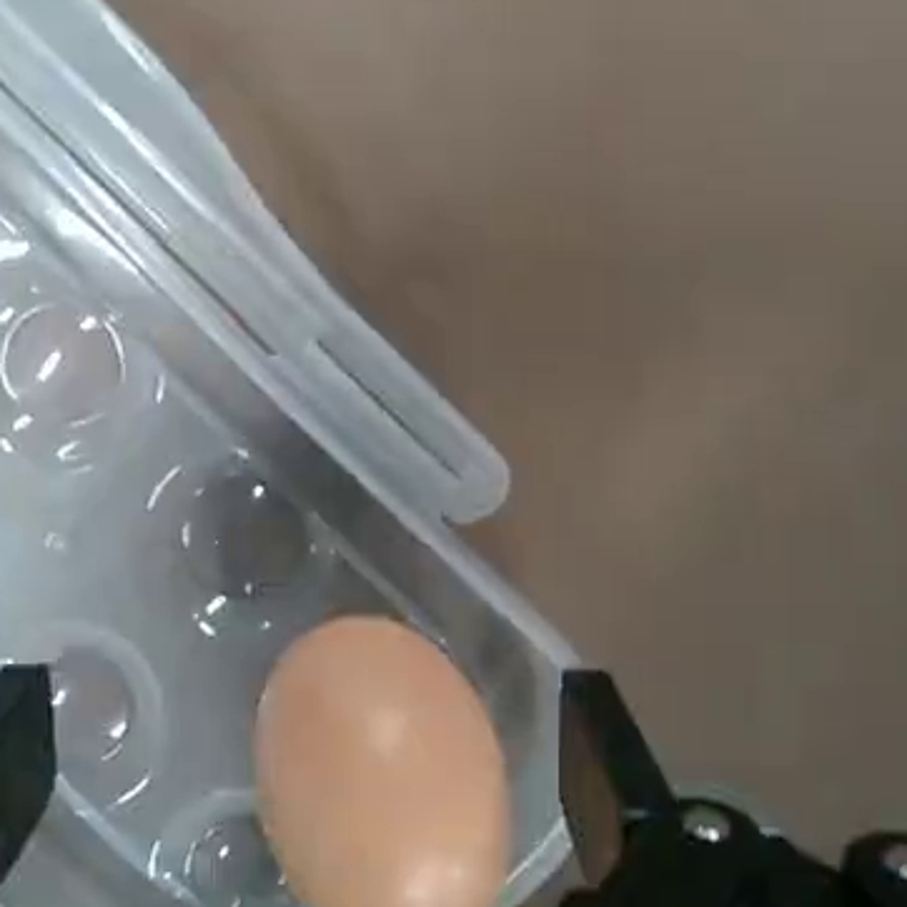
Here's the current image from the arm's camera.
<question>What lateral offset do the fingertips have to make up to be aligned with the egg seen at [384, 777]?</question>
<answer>0.012 meters to the right</answer>
